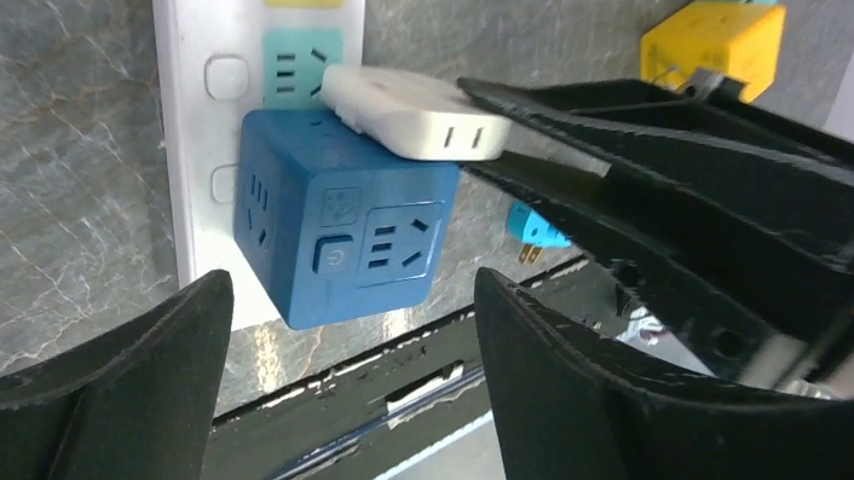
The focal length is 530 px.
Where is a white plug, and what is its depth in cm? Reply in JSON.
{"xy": [415, 113], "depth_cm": 16.5}
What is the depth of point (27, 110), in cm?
18.9
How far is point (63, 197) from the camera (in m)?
0.206
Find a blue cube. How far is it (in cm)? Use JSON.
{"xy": [345, 227], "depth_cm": 16.4}
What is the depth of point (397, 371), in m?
0.358
